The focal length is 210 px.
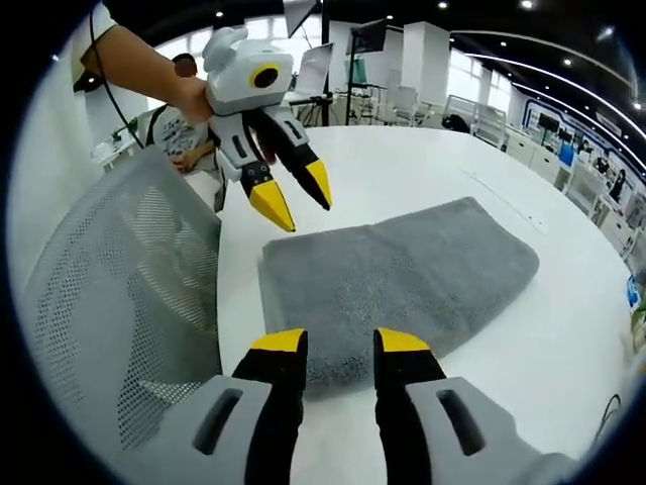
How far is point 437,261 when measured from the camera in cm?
24.1

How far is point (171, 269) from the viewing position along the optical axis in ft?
0.605

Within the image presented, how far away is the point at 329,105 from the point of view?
0.893m

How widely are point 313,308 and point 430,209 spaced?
238 mm

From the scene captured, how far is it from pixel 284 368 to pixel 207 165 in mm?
1057

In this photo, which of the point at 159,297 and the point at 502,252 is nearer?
the point at 159,297

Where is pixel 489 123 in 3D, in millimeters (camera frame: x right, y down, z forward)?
(2081, -1539, 1998)

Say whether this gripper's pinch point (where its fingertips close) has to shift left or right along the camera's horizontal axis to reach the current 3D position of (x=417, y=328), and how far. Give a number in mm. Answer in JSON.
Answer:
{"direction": "right", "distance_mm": 68}

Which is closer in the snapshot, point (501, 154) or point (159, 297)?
point (159, 297)

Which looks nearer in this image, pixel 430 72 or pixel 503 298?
pixel 503 298

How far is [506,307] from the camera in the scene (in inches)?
7.45

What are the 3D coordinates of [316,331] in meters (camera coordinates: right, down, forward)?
(-0.016, 0.085, 0.182)

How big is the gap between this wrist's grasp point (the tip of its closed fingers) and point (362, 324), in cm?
6.6

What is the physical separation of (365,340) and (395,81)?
5.334m

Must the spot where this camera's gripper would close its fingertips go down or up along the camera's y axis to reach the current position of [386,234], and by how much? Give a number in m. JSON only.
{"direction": "up", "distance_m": 0.060}

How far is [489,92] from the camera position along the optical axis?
3.793m

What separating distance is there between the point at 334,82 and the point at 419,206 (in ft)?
15.043

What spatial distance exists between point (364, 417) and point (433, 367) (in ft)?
0.348

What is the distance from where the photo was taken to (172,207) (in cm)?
22.0

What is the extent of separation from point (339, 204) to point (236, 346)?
253 mm

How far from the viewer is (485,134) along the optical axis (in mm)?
2081

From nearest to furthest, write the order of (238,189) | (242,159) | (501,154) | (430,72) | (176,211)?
1. (242,159)
2. (176,211)
3. (238,189)
4. (501,154)
5. (430,72)

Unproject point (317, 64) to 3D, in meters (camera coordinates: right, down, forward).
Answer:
(-0.070, -0.745, 0.690)

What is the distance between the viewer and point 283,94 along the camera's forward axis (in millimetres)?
185

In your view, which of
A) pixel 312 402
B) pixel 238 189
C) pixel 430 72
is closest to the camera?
pixel 312 402

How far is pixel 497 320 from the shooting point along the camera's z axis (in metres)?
0.179

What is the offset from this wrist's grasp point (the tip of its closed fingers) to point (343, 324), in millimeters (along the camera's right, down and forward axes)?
(-2, 25, 60)
